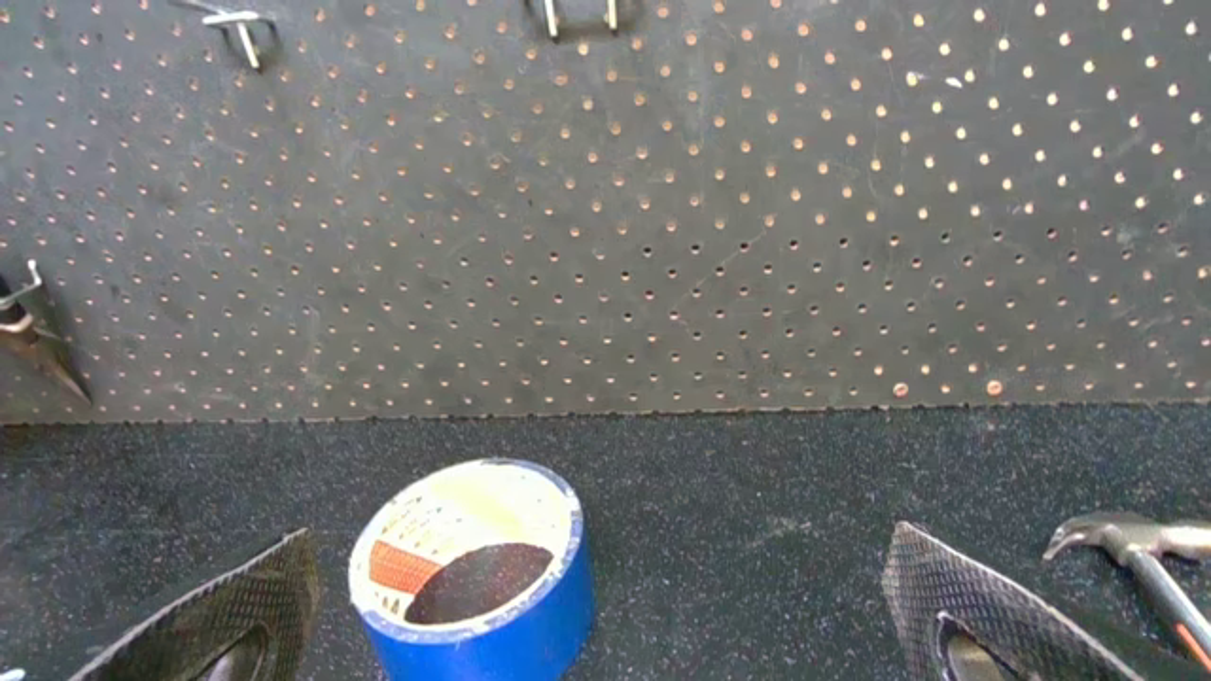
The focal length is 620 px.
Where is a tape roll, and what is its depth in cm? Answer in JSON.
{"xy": [468, 560], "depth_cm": 28.9}
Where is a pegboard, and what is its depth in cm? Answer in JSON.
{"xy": [771, 205], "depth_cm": 31.2}
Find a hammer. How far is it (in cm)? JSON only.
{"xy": [1132, 538], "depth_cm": 25.2}
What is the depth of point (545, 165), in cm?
31.5
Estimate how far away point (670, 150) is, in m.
0.305
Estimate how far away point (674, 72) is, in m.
0.288
